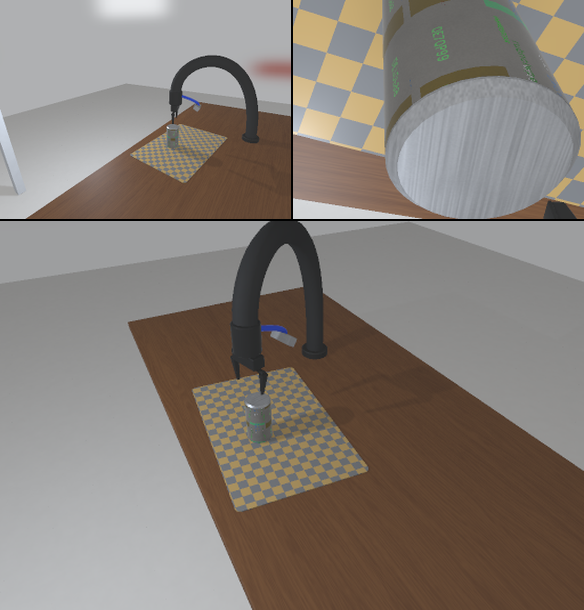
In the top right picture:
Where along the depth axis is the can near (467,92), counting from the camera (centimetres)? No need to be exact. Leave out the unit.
13
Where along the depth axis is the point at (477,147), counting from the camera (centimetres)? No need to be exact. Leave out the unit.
15
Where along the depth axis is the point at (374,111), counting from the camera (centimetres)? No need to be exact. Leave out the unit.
29
